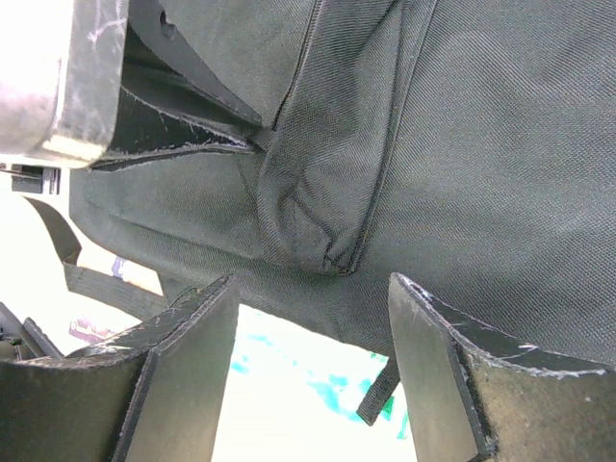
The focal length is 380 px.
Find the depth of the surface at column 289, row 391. 225 millimetres
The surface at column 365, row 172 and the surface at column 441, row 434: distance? 129 millimetres
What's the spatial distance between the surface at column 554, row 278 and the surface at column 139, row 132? 171 millimetres
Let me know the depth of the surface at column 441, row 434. 85 millimetres
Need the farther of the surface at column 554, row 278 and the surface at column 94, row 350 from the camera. The surface at column 554, row 278
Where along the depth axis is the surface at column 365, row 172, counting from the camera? 188 millimetres
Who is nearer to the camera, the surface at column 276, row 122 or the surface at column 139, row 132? The surface at column 139, row 132
